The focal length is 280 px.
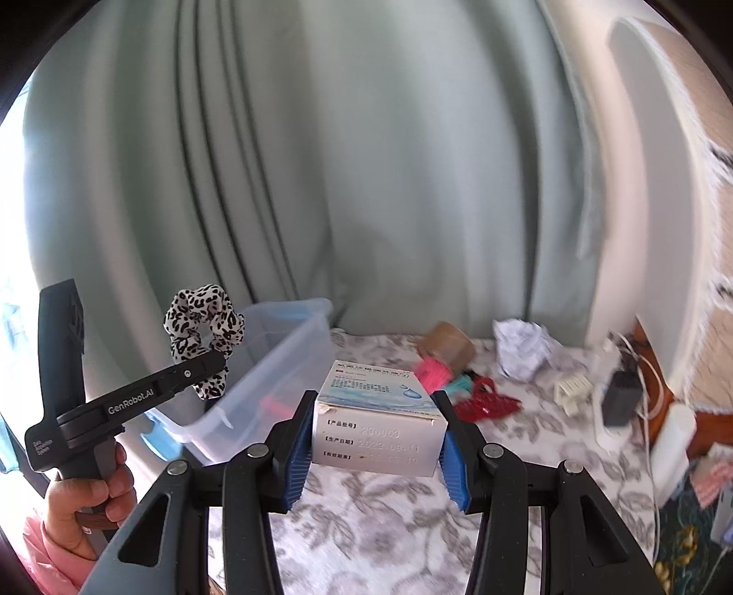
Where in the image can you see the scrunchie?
(204, 327)

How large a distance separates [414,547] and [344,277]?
45.6 cm

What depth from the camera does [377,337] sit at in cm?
57.7

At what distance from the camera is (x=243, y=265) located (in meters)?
0.492

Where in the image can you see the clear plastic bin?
(275, 366)

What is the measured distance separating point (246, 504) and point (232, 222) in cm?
50.7

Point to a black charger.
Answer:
(619, 403)

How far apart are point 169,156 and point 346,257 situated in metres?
0.385

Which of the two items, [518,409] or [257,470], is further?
[518,409]

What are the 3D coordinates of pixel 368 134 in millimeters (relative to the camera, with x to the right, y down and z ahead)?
(-4, -274, 353)

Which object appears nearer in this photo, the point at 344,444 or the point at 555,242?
the point at 344,444

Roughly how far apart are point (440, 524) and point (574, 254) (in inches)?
15.46

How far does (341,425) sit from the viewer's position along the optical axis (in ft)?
0.307

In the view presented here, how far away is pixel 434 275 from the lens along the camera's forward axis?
44.3cm

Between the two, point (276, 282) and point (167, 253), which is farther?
point (276, 282)

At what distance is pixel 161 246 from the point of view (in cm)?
35.5

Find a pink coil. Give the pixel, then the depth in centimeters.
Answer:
(433, 371), 40.6 centimeters

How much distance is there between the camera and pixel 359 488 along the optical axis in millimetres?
319

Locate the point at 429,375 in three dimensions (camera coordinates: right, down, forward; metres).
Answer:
(0.086, 0.085, 0.407)

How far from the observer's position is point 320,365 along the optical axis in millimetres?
424

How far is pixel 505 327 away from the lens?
421mm
